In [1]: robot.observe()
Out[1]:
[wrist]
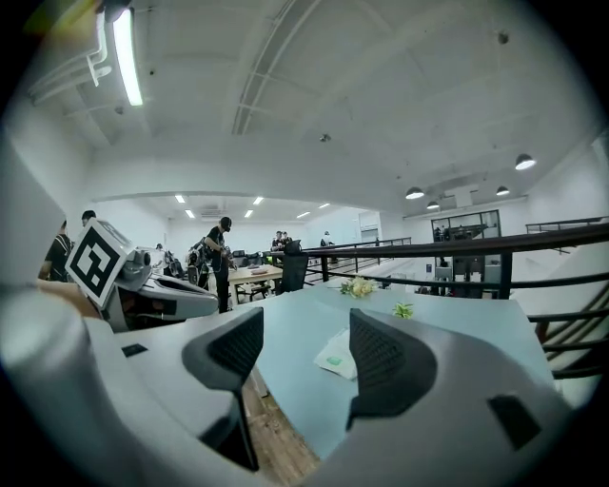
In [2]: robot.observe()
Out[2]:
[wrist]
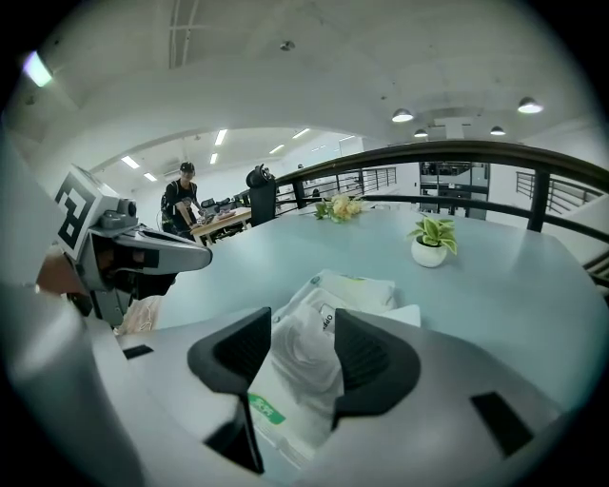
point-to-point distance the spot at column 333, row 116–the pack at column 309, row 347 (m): 4.28
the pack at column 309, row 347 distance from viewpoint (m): 0.10
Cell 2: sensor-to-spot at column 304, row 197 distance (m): 1.19
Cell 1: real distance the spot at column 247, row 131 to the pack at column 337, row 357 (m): 3.55
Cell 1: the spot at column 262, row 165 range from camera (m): 2.63
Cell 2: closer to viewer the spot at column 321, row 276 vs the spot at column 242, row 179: spot at column 321, row 276
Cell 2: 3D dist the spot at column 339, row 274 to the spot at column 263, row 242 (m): 0.36
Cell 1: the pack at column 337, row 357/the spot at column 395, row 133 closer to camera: pack at column 337, row 357
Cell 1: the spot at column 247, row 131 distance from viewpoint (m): 2.41
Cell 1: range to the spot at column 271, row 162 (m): 2.72
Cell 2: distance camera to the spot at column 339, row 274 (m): 0.19
